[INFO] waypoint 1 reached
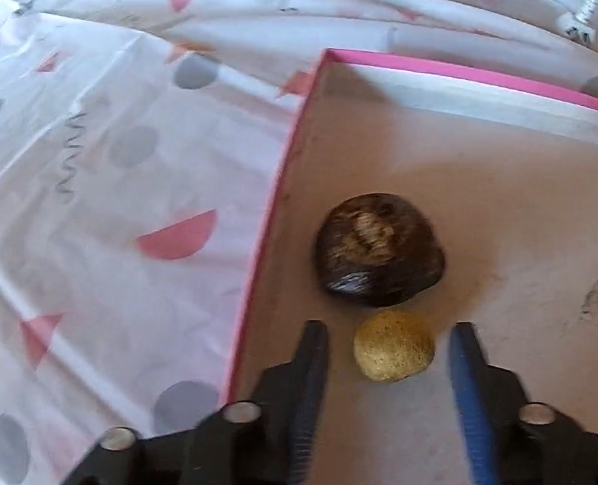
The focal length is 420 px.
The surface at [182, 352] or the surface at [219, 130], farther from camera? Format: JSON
{"value": "surface at [219, 130]"}
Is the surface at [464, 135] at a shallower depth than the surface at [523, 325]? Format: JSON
{"value": false}
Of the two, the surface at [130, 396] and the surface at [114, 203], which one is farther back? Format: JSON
{"value": "surface at [114, 203]"}
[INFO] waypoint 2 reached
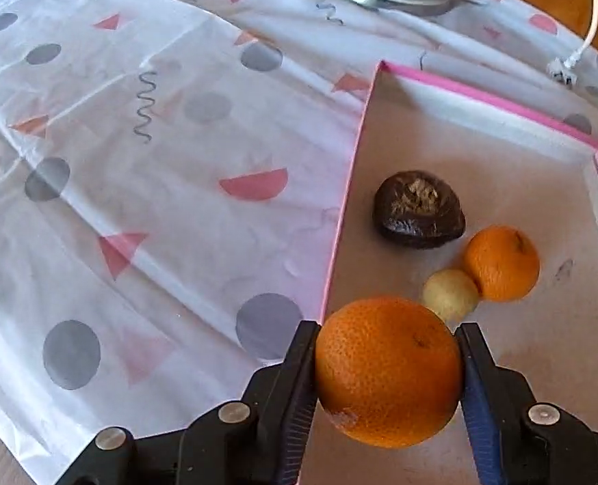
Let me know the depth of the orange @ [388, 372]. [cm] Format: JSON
{"value_cm": 8.8}
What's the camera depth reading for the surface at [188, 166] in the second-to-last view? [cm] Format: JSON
{"value_cm": 20.4}
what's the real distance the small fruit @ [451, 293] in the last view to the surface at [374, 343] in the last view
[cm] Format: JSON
{"value_cm": 9.7}
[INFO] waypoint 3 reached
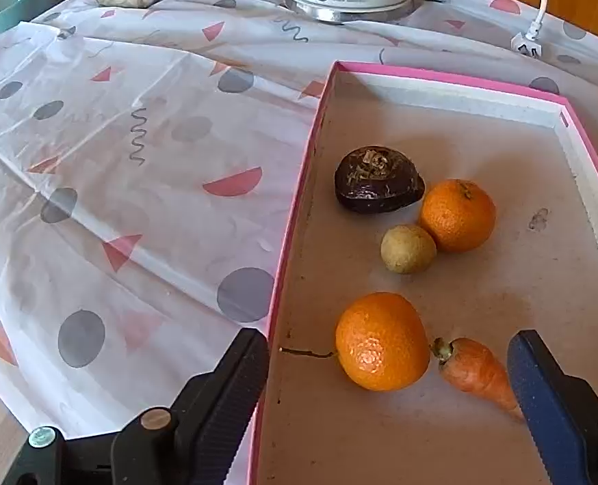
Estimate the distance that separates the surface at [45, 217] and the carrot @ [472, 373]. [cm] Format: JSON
{"value_cm": 26.3}
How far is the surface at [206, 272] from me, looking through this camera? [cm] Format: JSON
{"value_cm": 21.5}
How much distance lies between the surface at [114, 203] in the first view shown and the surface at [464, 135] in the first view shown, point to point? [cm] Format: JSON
{"value_cm": 18.2}
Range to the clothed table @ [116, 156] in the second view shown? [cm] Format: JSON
{"value_cm": 22.2}
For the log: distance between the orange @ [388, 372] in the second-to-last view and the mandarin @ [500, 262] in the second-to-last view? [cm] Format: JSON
{"value_cm": 11.6}
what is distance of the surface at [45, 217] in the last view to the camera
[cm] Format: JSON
{"value_cm": 24.2}
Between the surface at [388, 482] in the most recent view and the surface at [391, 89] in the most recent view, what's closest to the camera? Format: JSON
{"value": "surface at [388, 482] in the most recent view"}
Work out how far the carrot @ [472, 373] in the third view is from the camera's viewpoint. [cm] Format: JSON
{"value_cm": 15.7}
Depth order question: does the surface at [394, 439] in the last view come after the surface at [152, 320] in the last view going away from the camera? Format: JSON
{"value": false}
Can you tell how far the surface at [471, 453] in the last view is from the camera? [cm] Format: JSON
{"value_cm": 15.1}
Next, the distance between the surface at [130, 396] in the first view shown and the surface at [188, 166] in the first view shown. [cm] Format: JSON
{"value_cm": 11.3}
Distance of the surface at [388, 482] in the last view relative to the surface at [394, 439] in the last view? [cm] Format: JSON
{"value_cm": 1.9}
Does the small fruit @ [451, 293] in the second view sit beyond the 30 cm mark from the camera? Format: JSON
{"value": false}
